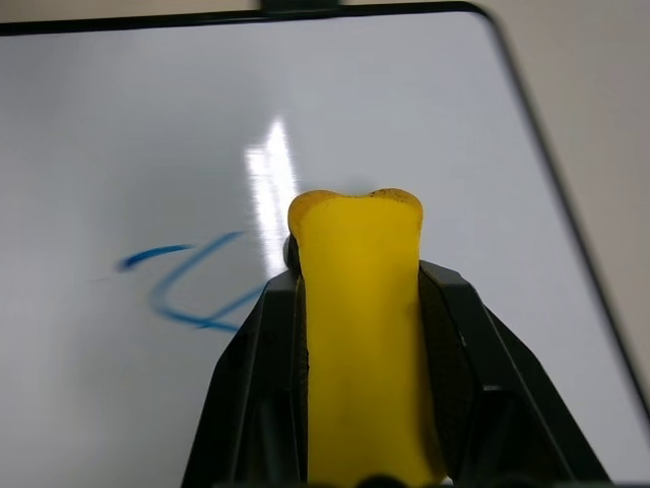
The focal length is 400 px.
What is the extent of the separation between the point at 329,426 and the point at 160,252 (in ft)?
0.22

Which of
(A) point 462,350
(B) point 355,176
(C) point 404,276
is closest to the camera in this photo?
(A) point 462,350

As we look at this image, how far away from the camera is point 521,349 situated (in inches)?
2.67

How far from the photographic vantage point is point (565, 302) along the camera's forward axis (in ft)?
0.41

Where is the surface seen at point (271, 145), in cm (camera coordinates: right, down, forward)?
(-1.5, -3.1, 12.8)

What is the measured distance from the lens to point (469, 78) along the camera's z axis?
146 mm

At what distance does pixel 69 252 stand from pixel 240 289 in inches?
1.88

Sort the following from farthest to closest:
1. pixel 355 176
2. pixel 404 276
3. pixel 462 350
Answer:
1. pixel 355 176
2. pixel 404 276
3. pixel 462 350

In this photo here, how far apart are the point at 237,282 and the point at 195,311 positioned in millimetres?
14

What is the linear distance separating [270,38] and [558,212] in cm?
11.6

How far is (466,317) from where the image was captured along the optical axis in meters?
0.07

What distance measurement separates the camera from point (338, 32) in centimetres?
14.3

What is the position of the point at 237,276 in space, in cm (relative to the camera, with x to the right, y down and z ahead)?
(-2.4, 0.9, 11.6)

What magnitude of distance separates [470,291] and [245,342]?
0.04 metres

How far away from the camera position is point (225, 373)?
66 mm

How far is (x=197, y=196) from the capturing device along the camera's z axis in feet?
0.39

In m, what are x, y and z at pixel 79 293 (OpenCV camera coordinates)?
(-0.065, 0.013, 0.107)

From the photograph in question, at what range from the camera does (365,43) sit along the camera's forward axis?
0.473 feet

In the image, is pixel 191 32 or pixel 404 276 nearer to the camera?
pixel 404 276

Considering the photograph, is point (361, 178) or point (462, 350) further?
point (361, 178)

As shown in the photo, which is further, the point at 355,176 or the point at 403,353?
the point at 355,176

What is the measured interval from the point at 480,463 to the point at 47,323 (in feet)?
0.35

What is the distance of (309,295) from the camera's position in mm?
90
